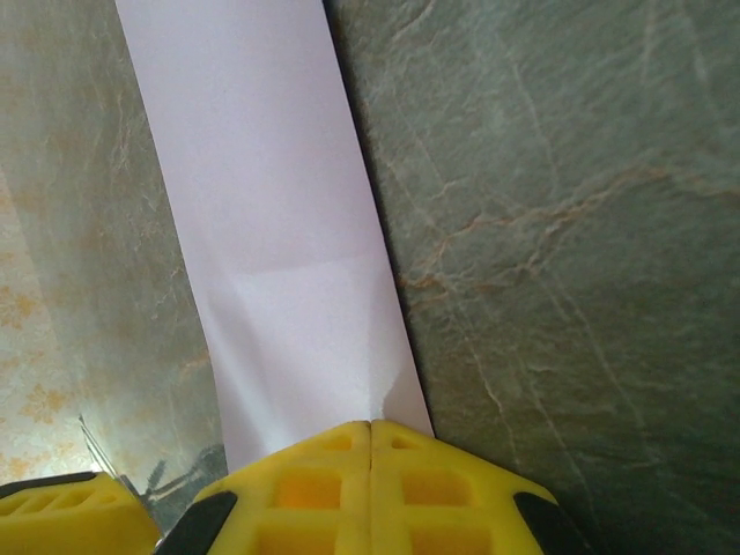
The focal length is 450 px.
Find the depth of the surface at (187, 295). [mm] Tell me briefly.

The estimated depth of the surface at (187, 295) from the camera is 157 mm.

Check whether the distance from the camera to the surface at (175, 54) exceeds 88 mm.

yes

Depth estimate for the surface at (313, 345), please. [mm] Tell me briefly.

In this image, the depth of the surface at (313, 345) is roughly 102 mm.

